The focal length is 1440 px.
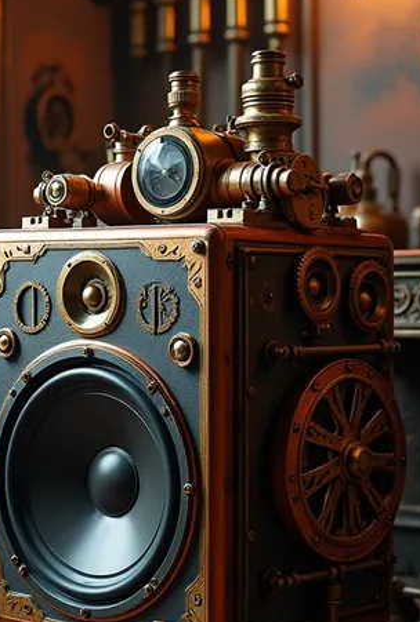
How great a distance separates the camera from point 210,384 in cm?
250

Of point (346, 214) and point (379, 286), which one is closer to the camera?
point (379, 286)

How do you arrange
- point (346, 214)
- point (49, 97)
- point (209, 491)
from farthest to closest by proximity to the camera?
1. point (49, 97)
2. point (346, 214)
3. point (209, 491)

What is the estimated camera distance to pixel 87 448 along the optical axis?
2.74 m

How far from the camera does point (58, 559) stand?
9.03 ft

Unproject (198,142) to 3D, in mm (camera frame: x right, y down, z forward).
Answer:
(-22, -313, 2680)

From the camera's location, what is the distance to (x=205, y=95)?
4604 mm

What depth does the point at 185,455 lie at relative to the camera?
2.52m

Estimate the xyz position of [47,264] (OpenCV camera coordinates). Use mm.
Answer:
(-313, -91, 2774)

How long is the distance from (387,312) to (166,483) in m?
0.61

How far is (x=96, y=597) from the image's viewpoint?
264 cm

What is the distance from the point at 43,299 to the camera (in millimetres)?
2776

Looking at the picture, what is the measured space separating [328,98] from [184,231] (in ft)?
6.00

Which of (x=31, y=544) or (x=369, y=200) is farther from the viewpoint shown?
(x=369, y=200)

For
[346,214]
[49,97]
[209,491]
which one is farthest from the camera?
[49,97]

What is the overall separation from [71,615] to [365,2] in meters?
2.20

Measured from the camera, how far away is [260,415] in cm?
257

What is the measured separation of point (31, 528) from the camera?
2.79 meters

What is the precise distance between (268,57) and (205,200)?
0.31 meters

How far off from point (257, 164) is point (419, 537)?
50.8 inches

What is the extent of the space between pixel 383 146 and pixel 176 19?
97 cm

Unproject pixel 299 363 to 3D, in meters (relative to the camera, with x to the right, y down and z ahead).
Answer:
(0.16, 0.10, 2.66)
